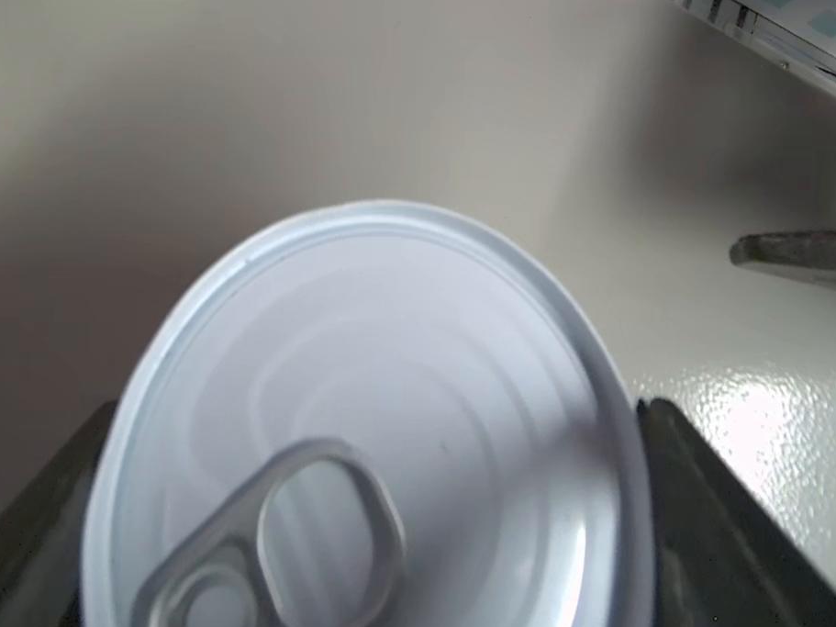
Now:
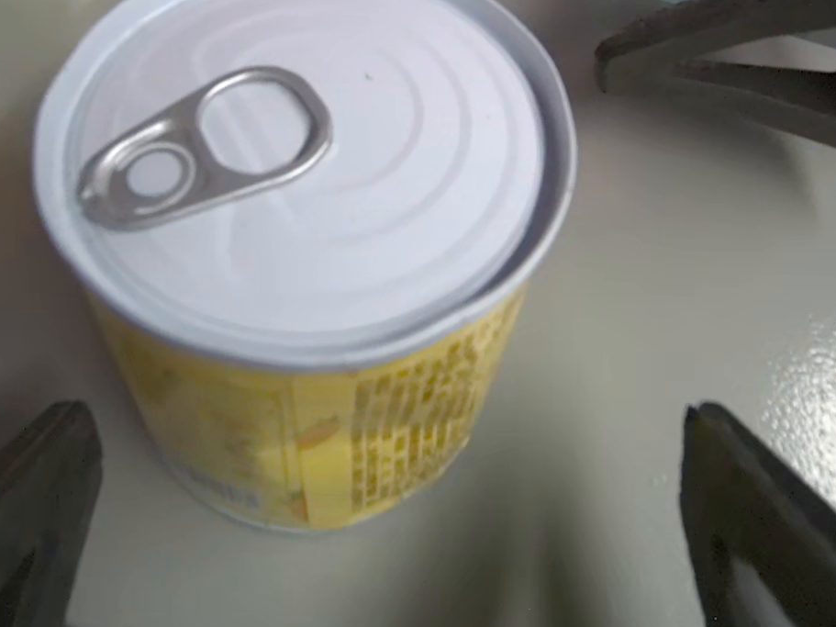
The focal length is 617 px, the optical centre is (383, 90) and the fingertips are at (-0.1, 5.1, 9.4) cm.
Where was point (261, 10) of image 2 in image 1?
[325, 311]
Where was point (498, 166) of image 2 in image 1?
[571, 601]
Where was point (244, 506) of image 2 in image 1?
out of view
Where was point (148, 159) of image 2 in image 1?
[206, 595]
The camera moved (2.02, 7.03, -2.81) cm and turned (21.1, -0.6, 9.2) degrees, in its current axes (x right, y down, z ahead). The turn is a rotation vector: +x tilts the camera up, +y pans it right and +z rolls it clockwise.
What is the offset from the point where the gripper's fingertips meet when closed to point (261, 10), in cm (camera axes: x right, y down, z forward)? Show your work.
Match in image 1: (325, 311)
Lens distortion: small
Without the rotation = (325, 311) rotated by (-21.1, 0.6, -9.2) degrees = (384, 630)
Disparity in y = 630 − 10 = 620 px
Pixels from centre = 630 − 90 = 540 px
Depth = (focal length × move down − pixels from centre × move ahead) ÷ disparity = (617 × 7.03 − 540 × (-2.81)) ÷ 620 = (4337.51 − (-1517.4)) ÷ 620 = 5854.91 ÷ 620 = 9.4 cm
Right of the camera = (x − centre x) × depth ÷ focal length = (261 − 383) × 9.4 ÷ 617 = -1.9 cm
Down from the camera = (y − centre y) × depth ÷ focal length = (10 − 90) × 9.4 ÷ 617 = -1.2 cm
Offset = (right, down, depth) − fingertips = (-1.9, -1.2, 9.4) − (-0.1, 5.1, 9.4) = (-1.8, -6.3, 0.0) cm
If I closed now, would that point be between the fingertips? no
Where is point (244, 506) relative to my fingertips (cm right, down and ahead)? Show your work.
Match in image 1: out of view, so can't triangulate
Estimated depth ≈ 9.8 cm
Right of the camera ≈ -2.2 cm
Down from the camera ≈ 6.2 cm
Offset = (right, down, depth) − fingertips = (-2.2, 6.2, 9.8) − (-0.1, 5.1, 9.4) = (-2.1, 1.1, 0.4) cm
If I closed now, would that point be between the fingertips? maybe
